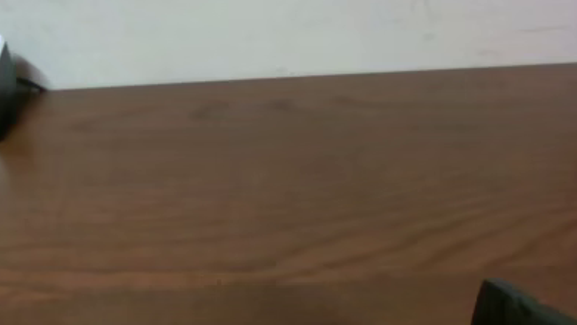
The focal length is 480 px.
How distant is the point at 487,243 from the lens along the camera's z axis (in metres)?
0.359

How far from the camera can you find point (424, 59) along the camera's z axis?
2.034 feet

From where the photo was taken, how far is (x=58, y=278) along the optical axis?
0.308 metres

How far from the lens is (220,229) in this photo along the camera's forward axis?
0.357m

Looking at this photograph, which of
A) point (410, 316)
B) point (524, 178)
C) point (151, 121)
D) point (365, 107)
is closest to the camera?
point (410, 316)

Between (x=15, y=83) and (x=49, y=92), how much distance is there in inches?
1.95

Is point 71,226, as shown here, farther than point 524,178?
No

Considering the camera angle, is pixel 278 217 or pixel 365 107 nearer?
pixel 278 217

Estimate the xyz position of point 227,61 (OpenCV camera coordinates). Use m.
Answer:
(-0.075, -0.123, 0.575)

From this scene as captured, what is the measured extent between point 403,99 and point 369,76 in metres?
0.072

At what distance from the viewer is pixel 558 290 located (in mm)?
325

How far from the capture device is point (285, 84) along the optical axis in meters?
0.578

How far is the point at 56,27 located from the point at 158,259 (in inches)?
13.38

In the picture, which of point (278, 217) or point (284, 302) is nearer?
point (284, 302)

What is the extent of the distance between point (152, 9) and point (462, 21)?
0.369 meters

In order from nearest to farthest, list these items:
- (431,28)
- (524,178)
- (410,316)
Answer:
(410,316) → (524,178) → (431,28)

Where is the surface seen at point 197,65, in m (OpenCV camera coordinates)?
(-0.112, -0.117, 0.570)

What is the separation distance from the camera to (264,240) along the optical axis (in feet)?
1.149

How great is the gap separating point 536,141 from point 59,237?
1.424 feet

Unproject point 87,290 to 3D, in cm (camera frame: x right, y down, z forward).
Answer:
(-13.2, 8.4, 30.2)

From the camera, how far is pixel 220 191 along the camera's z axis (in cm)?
39.7

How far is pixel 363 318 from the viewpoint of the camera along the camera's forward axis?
0.975 feet

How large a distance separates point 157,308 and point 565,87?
523 mm
